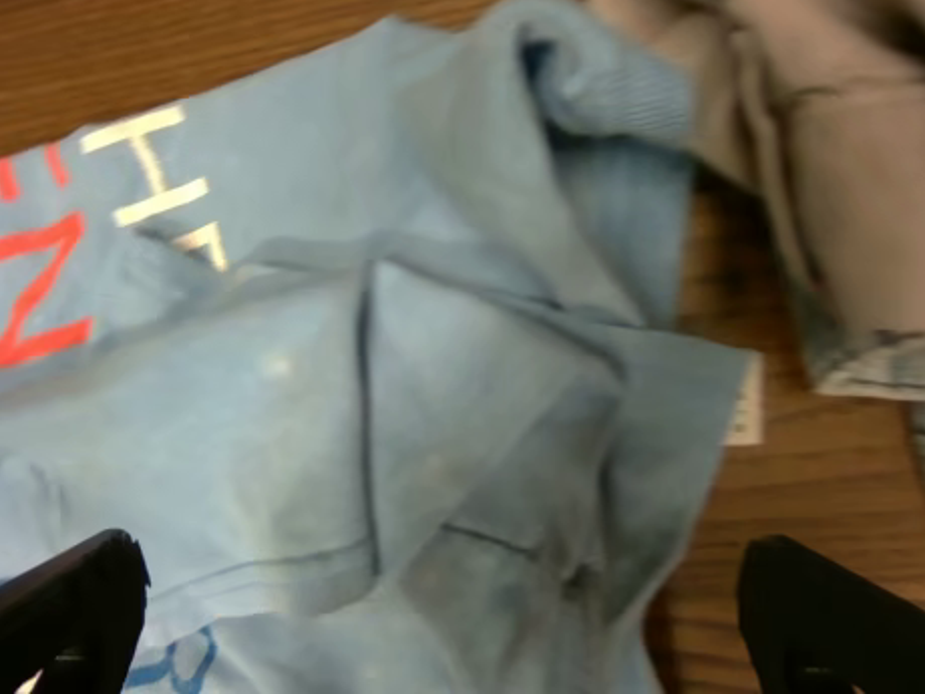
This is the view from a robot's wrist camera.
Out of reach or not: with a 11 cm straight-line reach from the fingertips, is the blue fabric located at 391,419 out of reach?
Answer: no
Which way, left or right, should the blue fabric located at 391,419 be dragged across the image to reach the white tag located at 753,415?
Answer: right
